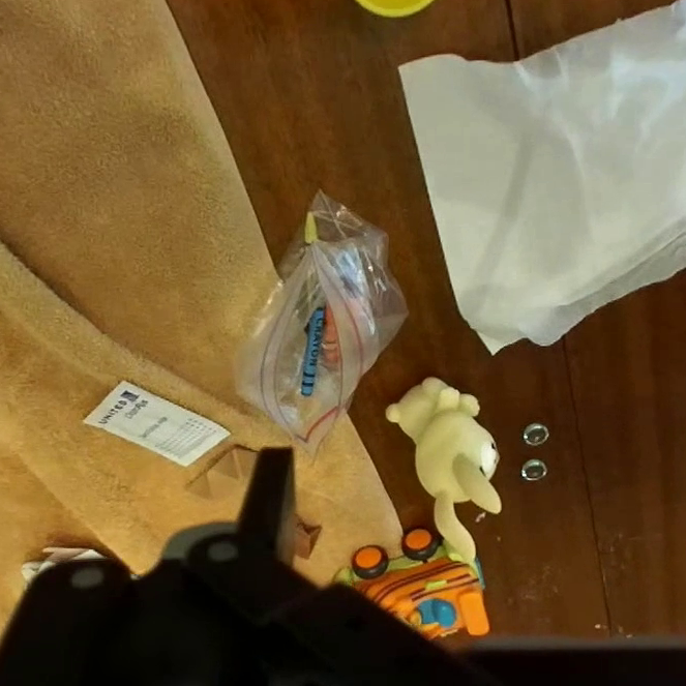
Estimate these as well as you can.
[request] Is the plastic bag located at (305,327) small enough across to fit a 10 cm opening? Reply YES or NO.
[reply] YES.
